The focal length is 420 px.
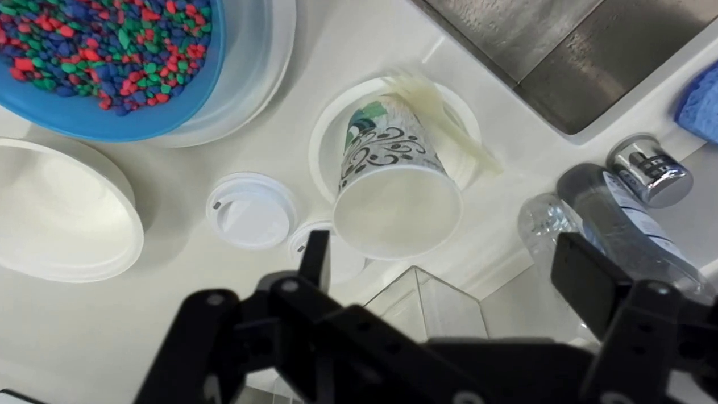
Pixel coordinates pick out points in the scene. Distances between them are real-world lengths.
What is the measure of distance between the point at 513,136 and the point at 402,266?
191 mm

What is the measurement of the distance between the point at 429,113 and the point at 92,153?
27.7 centimetres

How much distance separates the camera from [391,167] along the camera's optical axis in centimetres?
25.2

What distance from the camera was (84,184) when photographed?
391 millimetres

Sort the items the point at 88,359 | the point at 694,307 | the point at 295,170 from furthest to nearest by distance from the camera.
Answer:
the point at 88,359 > the point at 295,170 > the point at 694,307

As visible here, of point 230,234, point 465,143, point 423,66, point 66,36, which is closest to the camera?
point 66,36

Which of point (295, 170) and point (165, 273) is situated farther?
point (165, 273)

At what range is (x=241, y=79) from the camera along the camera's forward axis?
316 mm

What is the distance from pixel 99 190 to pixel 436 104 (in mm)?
318

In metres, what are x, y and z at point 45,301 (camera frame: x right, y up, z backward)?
(-0.371, -0.118, -0.496)

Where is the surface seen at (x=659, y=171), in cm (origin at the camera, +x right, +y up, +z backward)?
(25.3, 2.6, -35.0)

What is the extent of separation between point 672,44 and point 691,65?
37mm

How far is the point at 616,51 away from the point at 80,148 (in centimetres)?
50.1

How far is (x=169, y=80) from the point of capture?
285 mm

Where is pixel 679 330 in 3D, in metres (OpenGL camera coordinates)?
(0.077, -0.031, -0.100)

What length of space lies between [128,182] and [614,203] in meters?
0.419

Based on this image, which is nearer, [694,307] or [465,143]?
[694,307]

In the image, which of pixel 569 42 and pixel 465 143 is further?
pixel 569 42

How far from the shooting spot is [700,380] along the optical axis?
0.114 m

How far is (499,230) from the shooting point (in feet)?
1.471

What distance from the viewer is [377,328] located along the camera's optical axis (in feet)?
0.297

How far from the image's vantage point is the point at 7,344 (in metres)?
0.546

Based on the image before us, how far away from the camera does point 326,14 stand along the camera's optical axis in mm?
304
